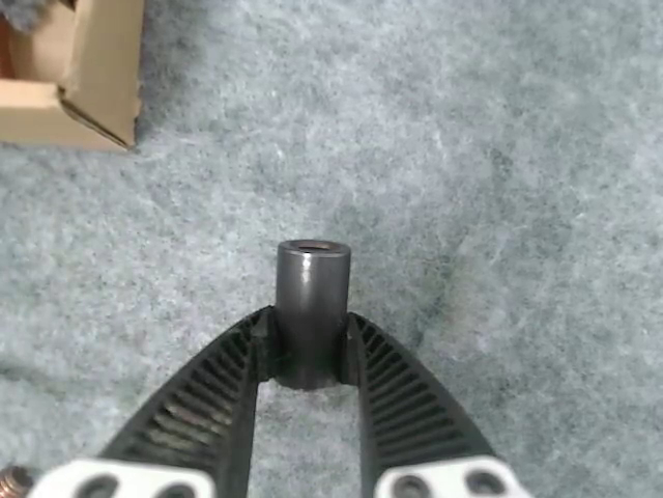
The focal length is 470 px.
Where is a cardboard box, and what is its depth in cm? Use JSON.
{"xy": [73, 95], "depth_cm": 10.1}
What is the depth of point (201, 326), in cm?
13.8
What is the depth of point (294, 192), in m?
0.142
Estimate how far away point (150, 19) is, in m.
0.143
